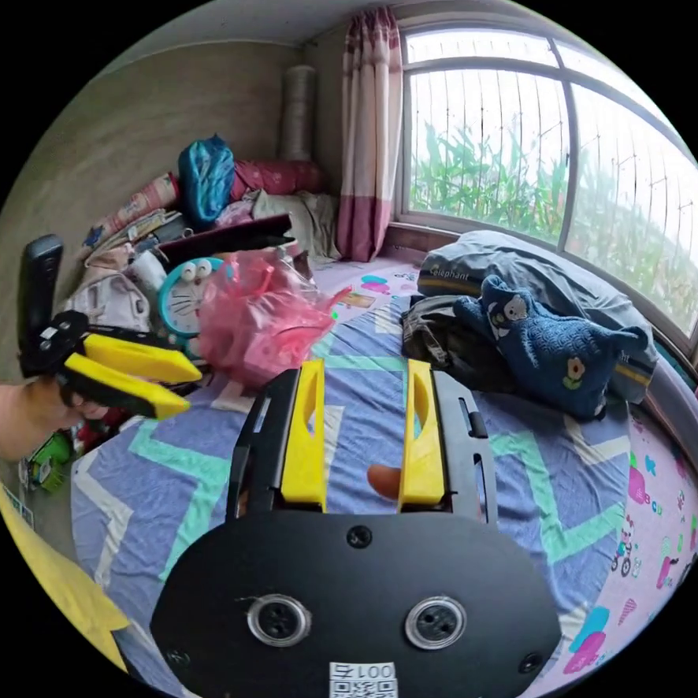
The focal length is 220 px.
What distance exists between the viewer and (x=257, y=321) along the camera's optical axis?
0.451 meters

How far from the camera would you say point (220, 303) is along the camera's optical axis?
0.506 m

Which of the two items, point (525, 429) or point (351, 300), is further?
point (351, 300)

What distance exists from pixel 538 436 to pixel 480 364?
0.702 ft

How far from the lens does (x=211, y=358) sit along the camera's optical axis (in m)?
0.532

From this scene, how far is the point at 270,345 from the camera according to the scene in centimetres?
43.4

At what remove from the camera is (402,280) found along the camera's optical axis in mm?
1094

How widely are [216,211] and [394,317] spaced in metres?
1.203

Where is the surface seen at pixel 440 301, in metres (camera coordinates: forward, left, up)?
(0.566, -0.248, 0.132)

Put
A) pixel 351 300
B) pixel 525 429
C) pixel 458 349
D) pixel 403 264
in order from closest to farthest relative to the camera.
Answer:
1. pixel 525 429
2. pixel 458 349
3. pixel 351 300
4. pixel 403 264

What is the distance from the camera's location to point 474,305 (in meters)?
0.491

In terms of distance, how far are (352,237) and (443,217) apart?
680 millimetres

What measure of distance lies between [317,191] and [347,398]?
68.86 inches

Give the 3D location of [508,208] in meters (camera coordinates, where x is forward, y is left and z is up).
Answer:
(1.020, -0.993, 0.910)

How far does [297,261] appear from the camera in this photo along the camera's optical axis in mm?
697

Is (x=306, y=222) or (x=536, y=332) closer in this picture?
(x=536, y=332)

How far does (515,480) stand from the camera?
0.272 meters

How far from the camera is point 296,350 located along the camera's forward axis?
1.458ft

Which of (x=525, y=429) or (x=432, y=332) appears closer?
(x=525, y=429)

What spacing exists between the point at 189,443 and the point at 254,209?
1395 mm

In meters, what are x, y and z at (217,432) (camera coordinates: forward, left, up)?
(0.373, 0.263, -0.159)

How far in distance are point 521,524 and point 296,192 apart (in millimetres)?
2012

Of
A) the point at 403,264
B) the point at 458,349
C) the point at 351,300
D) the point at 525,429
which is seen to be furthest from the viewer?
the point at 403,264
